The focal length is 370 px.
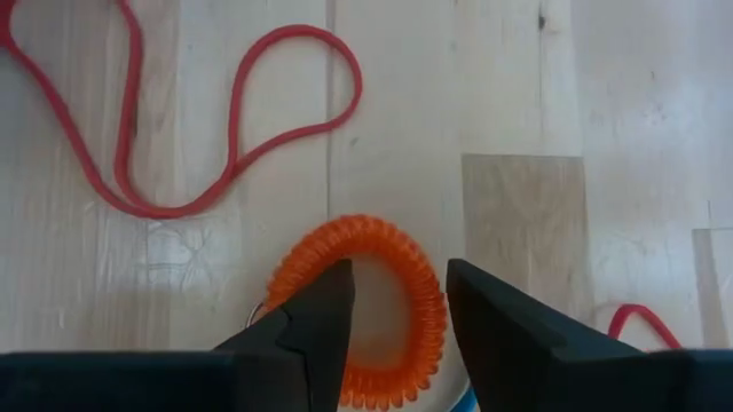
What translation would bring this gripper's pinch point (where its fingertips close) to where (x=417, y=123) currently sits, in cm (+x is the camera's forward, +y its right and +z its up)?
(0.1, 0.4, 4.5)

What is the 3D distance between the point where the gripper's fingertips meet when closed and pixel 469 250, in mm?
21

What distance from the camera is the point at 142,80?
0.096 metres

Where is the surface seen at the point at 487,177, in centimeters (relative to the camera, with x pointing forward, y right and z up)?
(11.3, 3.6, 1.0)

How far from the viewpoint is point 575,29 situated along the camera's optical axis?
0.409 feet

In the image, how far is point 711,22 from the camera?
0.449 feet

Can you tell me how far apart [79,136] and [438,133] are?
0.314 feet

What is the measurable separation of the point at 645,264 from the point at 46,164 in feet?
0.580

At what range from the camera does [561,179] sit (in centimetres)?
11.8

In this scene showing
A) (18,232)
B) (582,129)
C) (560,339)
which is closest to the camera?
(560,339)

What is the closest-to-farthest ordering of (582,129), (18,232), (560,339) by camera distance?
1. (560,339)
2. (18,232)
3. (582,129)

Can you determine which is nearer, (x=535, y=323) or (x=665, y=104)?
(x=535, y=323)

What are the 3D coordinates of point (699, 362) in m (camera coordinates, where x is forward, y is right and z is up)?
(0.035, 0.031, -0.015)

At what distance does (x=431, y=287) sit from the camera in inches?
3.78

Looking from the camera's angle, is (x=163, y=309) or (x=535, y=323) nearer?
(x=535, y=323)

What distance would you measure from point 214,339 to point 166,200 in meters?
0.038

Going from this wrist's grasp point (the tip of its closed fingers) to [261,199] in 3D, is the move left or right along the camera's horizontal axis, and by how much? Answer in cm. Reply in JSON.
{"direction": "left", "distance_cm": 3.9}

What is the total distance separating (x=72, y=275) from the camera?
8.9 centimetres

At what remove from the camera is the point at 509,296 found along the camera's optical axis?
0.079 meters

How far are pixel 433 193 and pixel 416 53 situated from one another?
0.142 ft

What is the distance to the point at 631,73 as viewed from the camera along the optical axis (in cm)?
12.8

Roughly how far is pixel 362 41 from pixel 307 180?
0.146ft

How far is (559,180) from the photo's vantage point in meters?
0.118

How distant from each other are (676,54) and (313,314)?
0.512 ft

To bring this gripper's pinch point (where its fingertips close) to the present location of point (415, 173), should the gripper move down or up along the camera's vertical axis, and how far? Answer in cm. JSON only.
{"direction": "up", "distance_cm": 3.0}

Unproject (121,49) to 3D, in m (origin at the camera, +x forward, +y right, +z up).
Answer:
(0.096, -0.065, 0.042)

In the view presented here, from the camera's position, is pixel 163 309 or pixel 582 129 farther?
pixel 582 129
